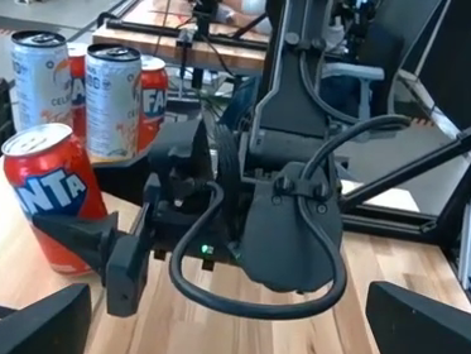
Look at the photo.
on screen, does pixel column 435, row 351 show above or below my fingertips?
below
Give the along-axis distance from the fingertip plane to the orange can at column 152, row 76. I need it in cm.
approx. 42.1 centimeters
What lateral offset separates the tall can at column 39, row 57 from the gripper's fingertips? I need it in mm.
left 166 millimeters
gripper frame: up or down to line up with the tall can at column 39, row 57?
up
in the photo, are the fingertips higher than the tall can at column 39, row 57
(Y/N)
N
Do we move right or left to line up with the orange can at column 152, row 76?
left
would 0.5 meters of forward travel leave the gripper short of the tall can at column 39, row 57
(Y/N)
N
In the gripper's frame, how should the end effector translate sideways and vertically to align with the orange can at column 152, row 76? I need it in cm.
left 6.4 centimeters, up 6.2 centimeters
